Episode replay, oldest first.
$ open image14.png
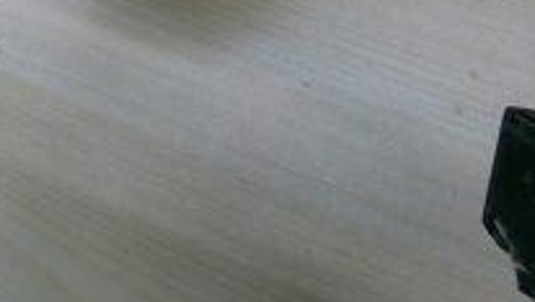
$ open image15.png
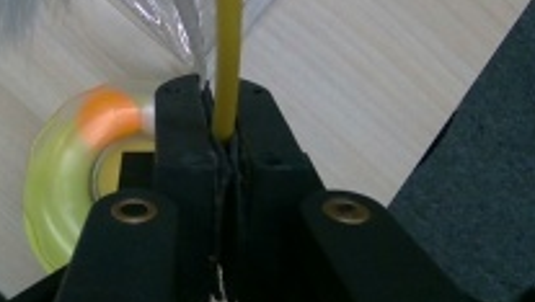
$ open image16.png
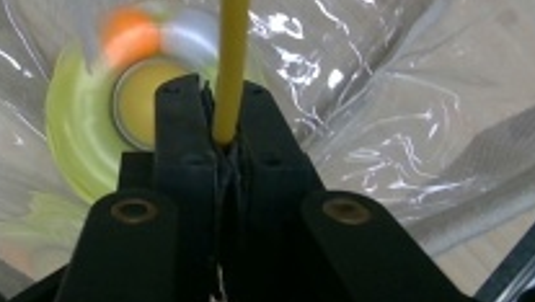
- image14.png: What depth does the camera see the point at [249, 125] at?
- Around 6in
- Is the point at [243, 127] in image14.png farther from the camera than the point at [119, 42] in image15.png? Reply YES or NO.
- NO
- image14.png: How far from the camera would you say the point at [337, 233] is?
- Around 6in
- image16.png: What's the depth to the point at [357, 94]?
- Around 11in
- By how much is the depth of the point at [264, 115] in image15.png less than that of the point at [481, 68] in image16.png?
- 9in
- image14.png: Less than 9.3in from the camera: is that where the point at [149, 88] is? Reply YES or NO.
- YES
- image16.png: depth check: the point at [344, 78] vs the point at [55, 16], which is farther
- The point at [344, 78]
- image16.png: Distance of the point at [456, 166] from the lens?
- Around 13in
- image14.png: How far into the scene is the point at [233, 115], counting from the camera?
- Around 6in
